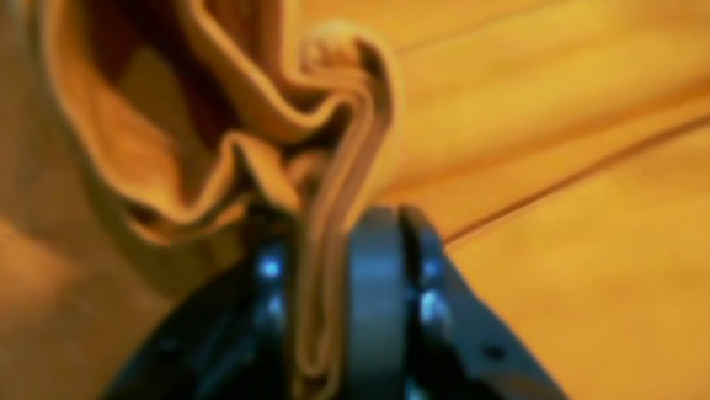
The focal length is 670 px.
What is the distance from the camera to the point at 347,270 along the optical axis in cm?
9.8

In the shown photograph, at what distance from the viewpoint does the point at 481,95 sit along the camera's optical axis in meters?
0.146

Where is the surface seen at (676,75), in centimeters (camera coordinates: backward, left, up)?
(-15.6, -7.2, 2.7)

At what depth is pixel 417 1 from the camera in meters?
0.157

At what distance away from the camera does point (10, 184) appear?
0.141 meters

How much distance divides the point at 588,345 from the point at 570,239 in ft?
0.080

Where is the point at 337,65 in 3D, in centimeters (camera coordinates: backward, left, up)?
(-12.1, 0.3, 2.3)

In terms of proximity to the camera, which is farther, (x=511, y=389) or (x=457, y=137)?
(x=457, y=137)

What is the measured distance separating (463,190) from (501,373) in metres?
0.074

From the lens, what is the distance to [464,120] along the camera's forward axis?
144 millimetres

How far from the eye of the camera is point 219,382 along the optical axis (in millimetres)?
83

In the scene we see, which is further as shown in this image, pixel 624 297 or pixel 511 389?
pixel 624 297

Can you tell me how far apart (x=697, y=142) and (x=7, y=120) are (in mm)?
152

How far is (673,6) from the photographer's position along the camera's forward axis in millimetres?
158

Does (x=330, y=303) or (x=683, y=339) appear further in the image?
(x=683, y=339)

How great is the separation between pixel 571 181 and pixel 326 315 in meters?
0.081

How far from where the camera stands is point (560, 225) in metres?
0.153

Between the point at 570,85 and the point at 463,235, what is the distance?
0.130 feet

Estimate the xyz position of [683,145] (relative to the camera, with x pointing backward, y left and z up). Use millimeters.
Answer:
(-158, -76, 12)

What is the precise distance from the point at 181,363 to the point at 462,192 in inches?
3.33

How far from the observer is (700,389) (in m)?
0.159
